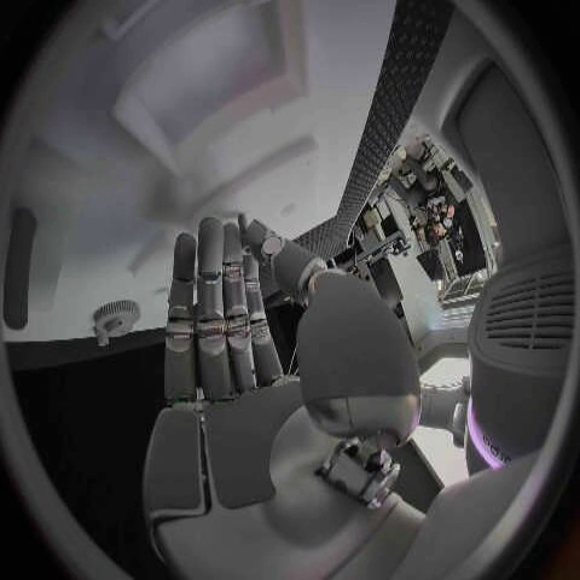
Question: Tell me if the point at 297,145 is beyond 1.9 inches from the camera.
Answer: Yep

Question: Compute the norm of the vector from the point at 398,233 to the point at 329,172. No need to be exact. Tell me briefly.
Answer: 52 inches or so.

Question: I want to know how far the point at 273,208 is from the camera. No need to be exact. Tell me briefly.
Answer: Looks like 6 inches.

